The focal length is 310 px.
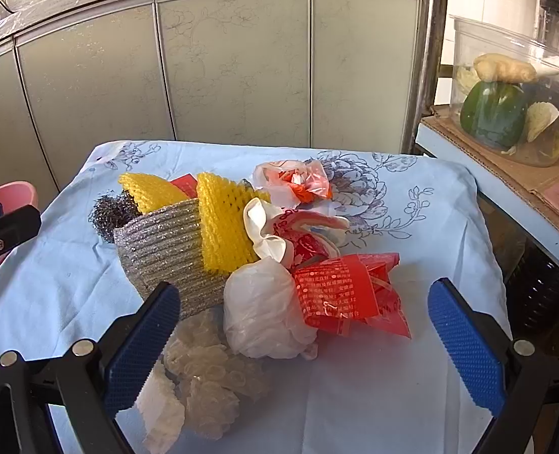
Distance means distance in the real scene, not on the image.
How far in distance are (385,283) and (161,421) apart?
157 mm

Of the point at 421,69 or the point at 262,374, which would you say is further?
the point at 421,69

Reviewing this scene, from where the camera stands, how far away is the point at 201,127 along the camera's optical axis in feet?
2.566

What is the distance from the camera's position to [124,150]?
0.398 meters

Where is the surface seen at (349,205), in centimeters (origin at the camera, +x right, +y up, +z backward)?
(7.2, 2.2, -31.6)

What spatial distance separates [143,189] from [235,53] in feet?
1.921

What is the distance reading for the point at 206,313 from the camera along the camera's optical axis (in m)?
0.193

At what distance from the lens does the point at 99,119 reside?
665 mm

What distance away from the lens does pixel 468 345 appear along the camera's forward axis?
0.076 metres

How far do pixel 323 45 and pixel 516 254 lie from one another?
0.713 metres

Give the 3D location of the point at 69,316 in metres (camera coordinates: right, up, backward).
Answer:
(-0.184, -0.082, -0.219)

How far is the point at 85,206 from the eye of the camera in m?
0.332

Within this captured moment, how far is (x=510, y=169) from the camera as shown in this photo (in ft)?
0.938

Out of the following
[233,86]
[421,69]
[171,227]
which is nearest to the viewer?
[171,227]

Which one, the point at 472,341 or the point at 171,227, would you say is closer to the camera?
the point at 472,341

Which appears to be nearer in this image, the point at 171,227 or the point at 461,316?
the point at 461,316

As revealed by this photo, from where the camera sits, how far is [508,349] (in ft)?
0.203

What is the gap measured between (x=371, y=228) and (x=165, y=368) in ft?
0.716

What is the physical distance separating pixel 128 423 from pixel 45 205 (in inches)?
34.06

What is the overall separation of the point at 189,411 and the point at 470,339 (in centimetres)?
14.3

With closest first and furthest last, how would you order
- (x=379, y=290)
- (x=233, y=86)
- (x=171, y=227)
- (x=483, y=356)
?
1. (x=483, y=356)
2. (x=379, y=290)
3. (x=171, y=227)
4. (x=233, y=86)

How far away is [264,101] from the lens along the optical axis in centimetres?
78.8

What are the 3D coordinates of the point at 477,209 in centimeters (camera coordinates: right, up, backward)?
(21.6, 1.5, -29.0)
